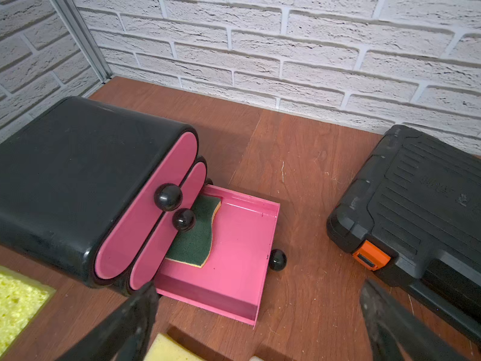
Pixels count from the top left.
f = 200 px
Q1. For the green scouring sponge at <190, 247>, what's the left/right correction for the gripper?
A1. left: 4.4 inches

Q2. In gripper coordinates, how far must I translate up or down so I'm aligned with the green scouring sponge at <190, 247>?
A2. down: 5.8 inches

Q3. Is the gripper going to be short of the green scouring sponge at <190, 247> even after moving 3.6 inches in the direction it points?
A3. yes

